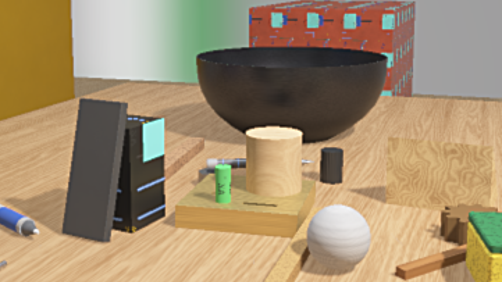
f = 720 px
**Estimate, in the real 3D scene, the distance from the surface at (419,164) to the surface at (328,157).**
4in

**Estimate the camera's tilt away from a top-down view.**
77°

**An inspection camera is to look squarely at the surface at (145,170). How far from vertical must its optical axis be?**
90°

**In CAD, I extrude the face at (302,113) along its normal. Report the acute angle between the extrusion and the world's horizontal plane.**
30°

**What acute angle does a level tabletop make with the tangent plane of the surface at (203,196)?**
0°

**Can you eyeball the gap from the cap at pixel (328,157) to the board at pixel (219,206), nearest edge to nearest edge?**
2in

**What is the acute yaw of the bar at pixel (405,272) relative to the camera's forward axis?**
55°

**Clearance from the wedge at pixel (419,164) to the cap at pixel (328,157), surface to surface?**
2in

